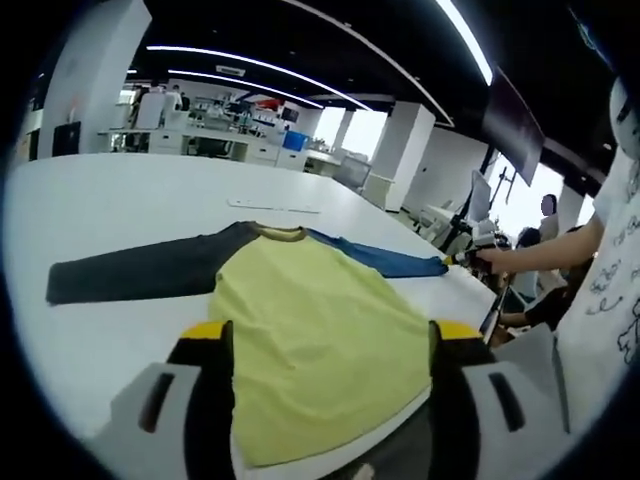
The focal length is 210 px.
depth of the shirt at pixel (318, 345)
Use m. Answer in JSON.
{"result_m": 0.239}
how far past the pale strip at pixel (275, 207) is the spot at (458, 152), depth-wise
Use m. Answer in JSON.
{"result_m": 3.555}
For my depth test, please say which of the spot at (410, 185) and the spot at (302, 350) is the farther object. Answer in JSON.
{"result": "spot at (410, 185)"}
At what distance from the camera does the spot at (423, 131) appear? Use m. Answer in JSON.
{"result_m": 4.106}
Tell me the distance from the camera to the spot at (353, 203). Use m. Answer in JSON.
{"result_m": 0.970}
